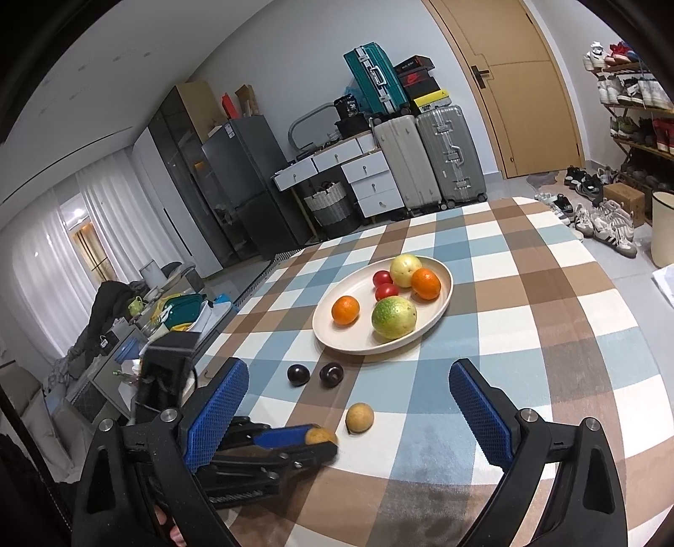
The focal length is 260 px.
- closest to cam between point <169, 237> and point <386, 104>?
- point <386, 104>
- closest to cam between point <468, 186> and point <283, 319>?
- point <283, 319>
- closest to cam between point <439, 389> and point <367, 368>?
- point <439, 389>
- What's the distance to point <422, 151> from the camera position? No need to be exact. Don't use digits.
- five feet
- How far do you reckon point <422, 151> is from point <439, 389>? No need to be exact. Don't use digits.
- six feet
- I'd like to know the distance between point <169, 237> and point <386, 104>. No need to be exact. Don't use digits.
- ten feet
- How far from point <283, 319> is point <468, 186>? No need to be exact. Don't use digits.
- six feet
